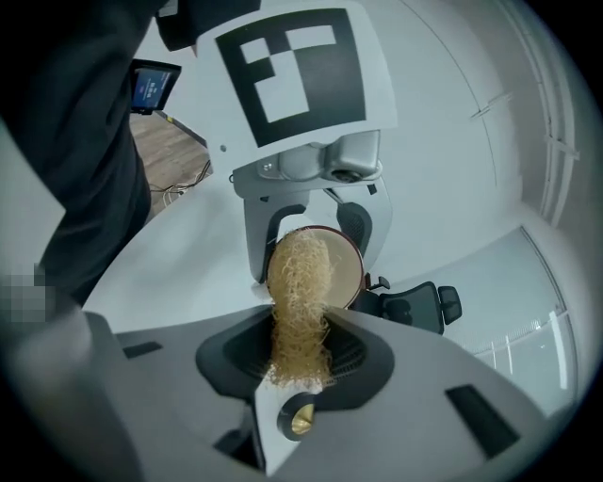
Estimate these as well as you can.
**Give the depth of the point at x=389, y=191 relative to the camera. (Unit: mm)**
1218 millimeters.

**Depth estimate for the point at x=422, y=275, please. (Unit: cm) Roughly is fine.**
The point at x=422, y=275 sits about 150 centimeters away.

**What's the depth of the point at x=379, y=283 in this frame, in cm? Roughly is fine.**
Somewhere near 117 centimeters.

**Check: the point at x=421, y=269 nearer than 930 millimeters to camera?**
No.

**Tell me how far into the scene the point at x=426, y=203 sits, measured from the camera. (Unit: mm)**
I'd estimate 1158 millimeters.

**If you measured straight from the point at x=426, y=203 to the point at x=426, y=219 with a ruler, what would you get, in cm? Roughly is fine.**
Roughly 21 centimeters in a straight line.

